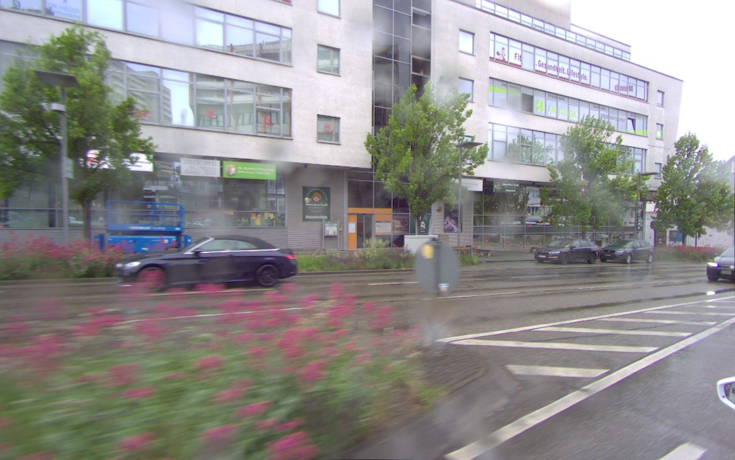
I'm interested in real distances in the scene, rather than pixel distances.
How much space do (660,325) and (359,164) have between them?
833 inches

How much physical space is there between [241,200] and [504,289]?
1805 centimetres

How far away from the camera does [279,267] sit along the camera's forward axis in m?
10.9

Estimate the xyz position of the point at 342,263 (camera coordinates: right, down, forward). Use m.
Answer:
(-1.09, 1.19, 15.06)

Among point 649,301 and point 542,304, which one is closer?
point 542,304

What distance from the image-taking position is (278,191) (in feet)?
80.7

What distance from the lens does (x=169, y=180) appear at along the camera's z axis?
21.7 m

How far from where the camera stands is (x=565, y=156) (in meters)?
30.8

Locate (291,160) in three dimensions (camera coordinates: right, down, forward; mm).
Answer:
(-5065, -4458, 24301)

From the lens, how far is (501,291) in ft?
32.7

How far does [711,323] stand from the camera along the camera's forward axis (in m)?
6.59

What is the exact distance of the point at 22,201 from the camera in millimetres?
18873

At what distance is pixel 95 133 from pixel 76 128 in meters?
4.18

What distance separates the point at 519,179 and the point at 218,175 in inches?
1027

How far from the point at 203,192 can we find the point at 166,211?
4654 millimetres

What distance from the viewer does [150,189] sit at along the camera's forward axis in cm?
2125

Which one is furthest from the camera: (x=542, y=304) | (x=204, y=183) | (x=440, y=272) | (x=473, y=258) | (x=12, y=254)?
(x=204, y=183)

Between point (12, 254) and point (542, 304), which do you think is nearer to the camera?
point (542, 304)

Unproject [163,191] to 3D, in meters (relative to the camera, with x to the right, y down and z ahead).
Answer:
(-11.88, -2.30, 21.61)

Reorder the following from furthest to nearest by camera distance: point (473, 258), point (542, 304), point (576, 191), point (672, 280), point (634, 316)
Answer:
point (576, 191), point (473, 258), point (672, 280), point (542, 304), point (634, 316)

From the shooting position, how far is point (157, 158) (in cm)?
2149

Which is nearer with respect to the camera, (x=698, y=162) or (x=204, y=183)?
(x=204, y=183)

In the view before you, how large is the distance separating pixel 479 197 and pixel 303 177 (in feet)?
53.2
